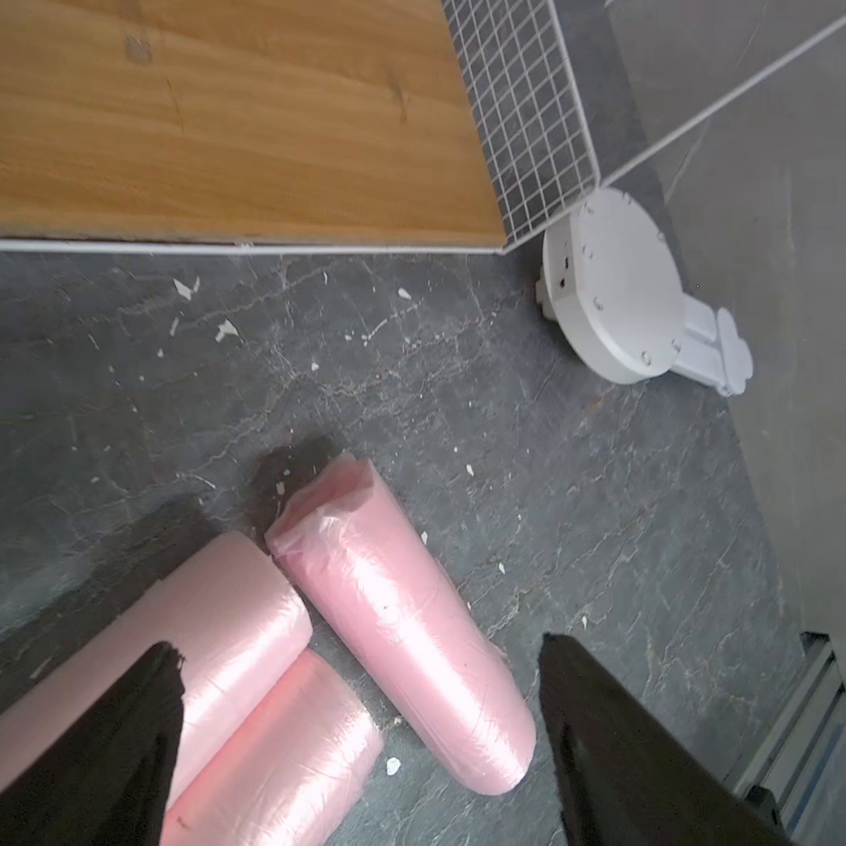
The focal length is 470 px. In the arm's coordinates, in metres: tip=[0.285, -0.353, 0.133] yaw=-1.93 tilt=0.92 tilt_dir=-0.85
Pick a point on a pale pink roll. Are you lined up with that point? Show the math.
Pale pink roll: pixel (343, 538)
Spot straight below the gripper: (246, 632)
Error right in the image ≈ 0.038 m
Error up in the image ≈ 0.028 m
Image right, in the arm's axes = (cos(yaw), sin(yaw)) = (cos(-1.93), sin(-1.93)) = (-0.352, -0.936)
Image up, in the arm's axes = (-sin(yaw), cos(yaw)) = (0.936, -0.352)
Move = error right · image right + error up · image up = 0.038 · (-0.352, -0.936) + 0.028 · (0.936, -0.352) = (0.013, -0.045) m
Target = tip + move = (0.285, -0.353) + (0.013, -0.045) = (0.298, -0.398) m
Length of the move = √(0.013² + (-0.045)²) = 0.047 m
Lined up (within 0.02 m)? 0.047 ≥ 0.02, so no
